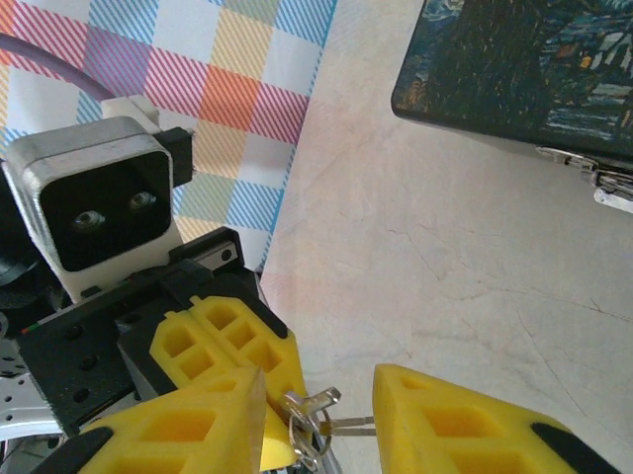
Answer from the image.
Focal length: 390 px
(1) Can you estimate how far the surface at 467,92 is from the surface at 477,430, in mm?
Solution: 151
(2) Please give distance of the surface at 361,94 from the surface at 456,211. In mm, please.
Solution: 238
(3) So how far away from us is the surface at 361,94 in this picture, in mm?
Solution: 464
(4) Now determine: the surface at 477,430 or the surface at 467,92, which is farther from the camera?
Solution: surface at 467,92
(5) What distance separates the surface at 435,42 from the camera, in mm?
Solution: 201
